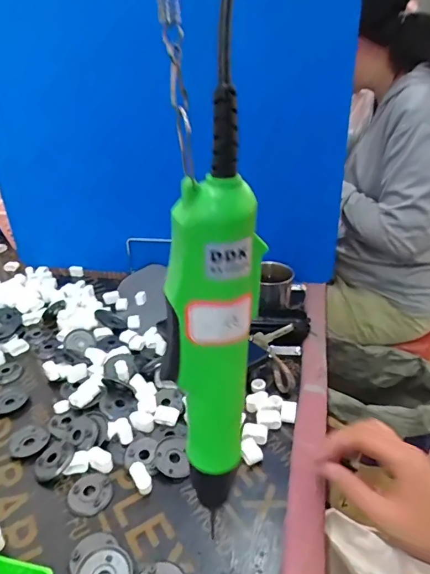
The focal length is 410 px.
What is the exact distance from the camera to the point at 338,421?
829 millimetres

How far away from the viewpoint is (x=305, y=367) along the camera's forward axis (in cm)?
52.5

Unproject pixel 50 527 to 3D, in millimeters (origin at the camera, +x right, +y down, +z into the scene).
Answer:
(-144, 210, 359)

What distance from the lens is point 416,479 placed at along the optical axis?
0.326m

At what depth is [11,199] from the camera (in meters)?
0.759

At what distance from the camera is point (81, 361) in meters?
0.536

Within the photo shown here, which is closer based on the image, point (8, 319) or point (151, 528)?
point (151, 528)

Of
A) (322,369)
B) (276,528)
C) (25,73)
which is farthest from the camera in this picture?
(25,73)

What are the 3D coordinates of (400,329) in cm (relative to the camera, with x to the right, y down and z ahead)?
(46.5, 10.6, 103.4)

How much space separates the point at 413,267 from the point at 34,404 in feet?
2.883

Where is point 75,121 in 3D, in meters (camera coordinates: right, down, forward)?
(-0.214, -0.253, 0.633)

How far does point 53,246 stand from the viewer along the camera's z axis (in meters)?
0.804

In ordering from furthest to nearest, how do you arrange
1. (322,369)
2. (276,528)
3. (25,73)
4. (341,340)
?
(341,340) > (25,73) > (322,369) > (276,528)

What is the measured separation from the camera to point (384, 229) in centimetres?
88.3

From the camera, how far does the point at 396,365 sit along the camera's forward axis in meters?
1.019

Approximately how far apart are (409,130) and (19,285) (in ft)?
2.704

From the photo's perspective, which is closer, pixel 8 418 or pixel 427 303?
pixel 8 418

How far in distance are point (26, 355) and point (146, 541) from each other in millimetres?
335

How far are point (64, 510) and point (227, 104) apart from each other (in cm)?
37.3

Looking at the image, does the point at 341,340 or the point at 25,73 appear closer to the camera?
the point at 25,73

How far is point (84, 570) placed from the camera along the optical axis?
12.52 inches

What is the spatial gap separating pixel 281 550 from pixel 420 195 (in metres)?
0.748

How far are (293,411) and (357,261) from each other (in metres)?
0.692
